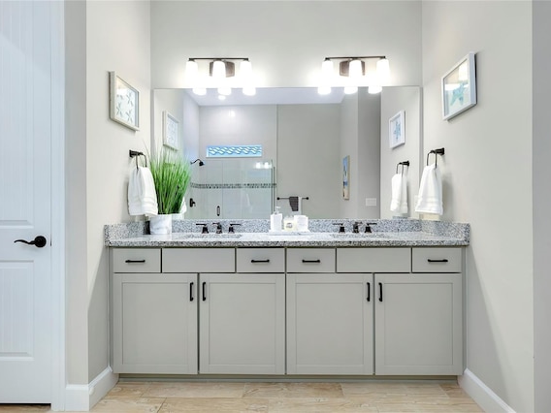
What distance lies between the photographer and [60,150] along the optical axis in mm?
1991

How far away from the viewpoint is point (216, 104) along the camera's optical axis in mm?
2876

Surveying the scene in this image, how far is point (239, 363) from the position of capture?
223 cm

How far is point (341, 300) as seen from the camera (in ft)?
7.25

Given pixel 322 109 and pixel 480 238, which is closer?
pixel 480 238

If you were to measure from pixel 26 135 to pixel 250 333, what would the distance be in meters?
1.66

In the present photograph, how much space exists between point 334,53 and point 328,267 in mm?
1653

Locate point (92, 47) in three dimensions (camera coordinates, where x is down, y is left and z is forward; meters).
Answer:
(-0.87, 1.00, 2.05)

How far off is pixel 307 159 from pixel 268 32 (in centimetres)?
101

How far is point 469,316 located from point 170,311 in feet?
5.77

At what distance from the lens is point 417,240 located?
2.18 meters

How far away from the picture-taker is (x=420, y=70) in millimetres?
2788

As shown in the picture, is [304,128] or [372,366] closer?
[372,366]

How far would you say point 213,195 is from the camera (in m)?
2.87

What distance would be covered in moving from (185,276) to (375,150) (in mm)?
1659

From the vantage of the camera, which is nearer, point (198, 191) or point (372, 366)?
point (372, 366)

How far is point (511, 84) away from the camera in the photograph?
1.70 m

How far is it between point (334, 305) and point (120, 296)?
1.28 meters

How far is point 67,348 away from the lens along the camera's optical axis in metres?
2.01

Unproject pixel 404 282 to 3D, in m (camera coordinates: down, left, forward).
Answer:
(0.45, -0.76, 2.19)

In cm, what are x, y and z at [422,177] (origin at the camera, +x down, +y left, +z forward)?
(-19, -98, 246)
